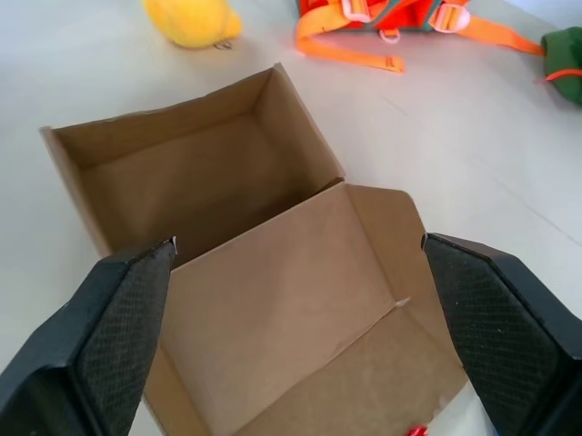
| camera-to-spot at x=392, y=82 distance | 38.4 cm |
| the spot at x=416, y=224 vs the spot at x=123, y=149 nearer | the spot at x=416, y=224 |
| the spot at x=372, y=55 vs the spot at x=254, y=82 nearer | the spot at x=254, y=82 |
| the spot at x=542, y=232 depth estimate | 29.1 cm |
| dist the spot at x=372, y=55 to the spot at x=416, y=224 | 27.7 cm |
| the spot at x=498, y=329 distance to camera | 6.8 cm |
